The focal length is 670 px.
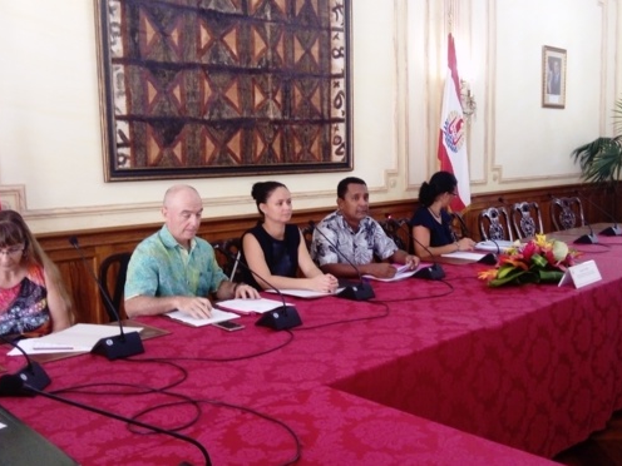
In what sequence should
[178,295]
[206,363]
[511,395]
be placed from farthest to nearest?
[178,295] > [511,395] > [206,363]

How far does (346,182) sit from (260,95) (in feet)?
2.41

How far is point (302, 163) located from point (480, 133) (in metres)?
1.65

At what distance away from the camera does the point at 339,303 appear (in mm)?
2076

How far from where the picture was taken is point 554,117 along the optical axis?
17.3 feet

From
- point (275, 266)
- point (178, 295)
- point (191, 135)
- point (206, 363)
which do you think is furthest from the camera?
point (191, 135)

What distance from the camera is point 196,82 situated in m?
3.05

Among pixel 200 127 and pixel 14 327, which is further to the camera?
pixel 200 127

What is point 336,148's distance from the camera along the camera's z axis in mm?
3642

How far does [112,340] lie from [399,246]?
2.07m

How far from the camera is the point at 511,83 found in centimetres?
480

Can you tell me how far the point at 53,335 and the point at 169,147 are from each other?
145 centimetres

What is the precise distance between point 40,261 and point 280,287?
0.77 m

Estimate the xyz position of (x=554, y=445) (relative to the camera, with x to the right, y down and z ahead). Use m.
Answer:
(0.74, 0.64, 2.02)

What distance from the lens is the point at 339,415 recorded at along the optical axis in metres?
1.15

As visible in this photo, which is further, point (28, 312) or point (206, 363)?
point (28, 312)

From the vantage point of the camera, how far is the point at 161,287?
6.89 feet

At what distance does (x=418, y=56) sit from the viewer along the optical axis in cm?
406

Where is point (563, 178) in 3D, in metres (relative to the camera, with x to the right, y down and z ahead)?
(2.05, -0.44, 5.40)

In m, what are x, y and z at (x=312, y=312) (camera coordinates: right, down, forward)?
(0.01, 0.23, 1.97)

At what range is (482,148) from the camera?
4609 millimetres

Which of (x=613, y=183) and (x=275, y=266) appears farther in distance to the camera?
(x=613, y=183)

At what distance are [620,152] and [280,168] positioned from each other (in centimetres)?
320
